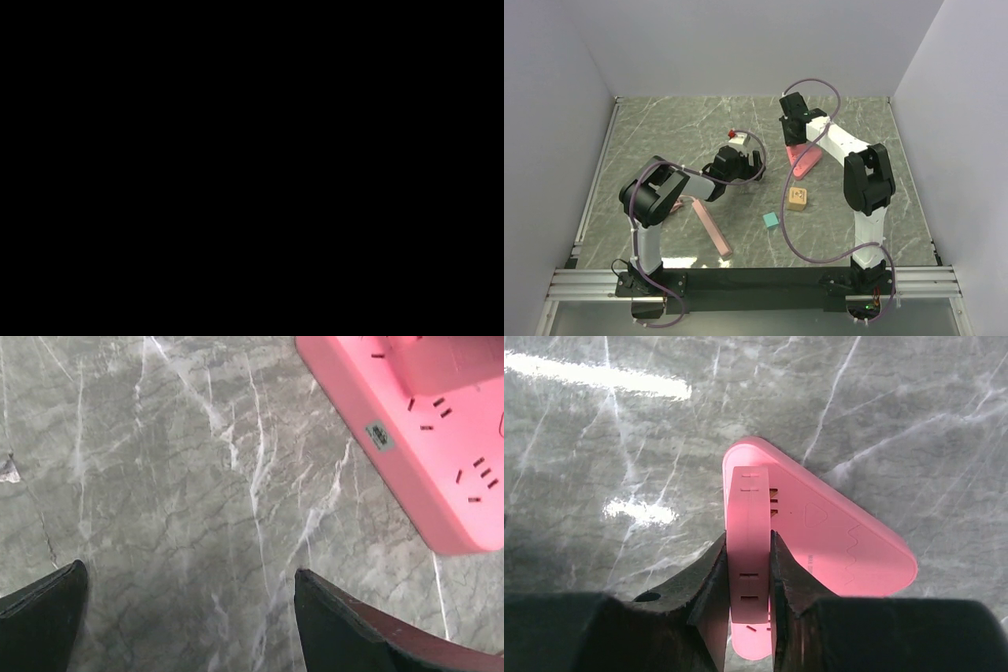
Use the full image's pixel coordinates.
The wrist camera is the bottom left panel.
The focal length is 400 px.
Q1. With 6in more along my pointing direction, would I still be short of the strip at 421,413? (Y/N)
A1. N

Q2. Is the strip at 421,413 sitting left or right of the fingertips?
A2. right

